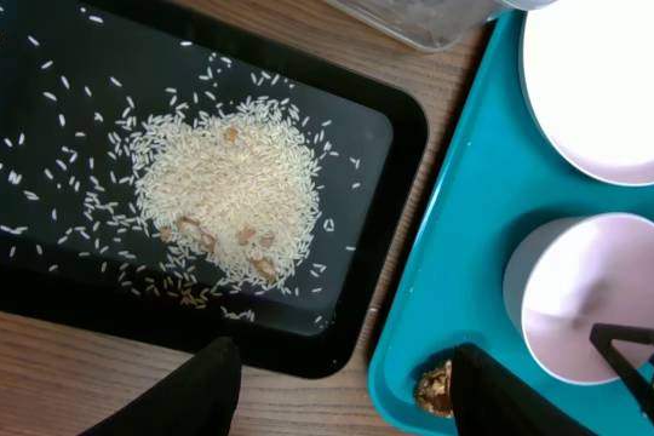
The TCP must translate sideways to align with the black tray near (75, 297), by 6.7 in left.
The forward distance from the fingertips along the approach axis to the black tray is 5.0 in.
